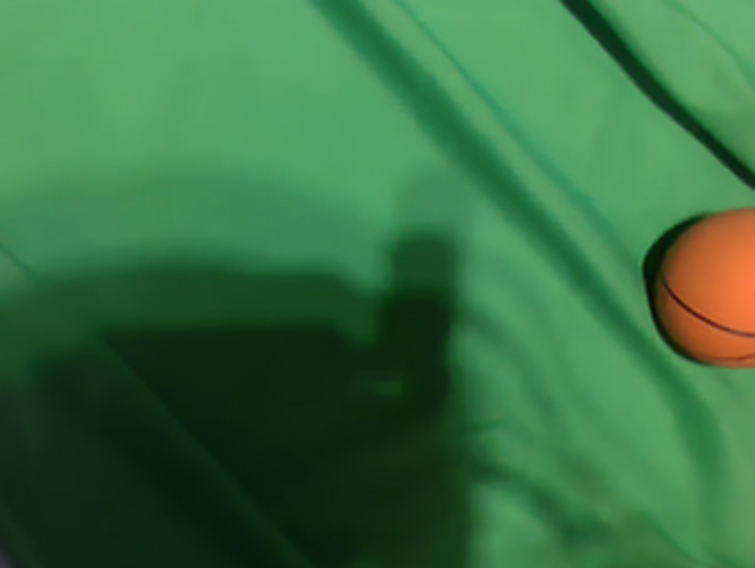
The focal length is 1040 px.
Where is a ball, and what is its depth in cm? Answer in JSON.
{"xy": [742, 293], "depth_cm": 37.2}
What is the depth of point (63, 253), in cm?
39.2
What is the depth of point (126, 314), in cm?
40.0
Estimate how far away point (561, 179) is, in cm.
40.3
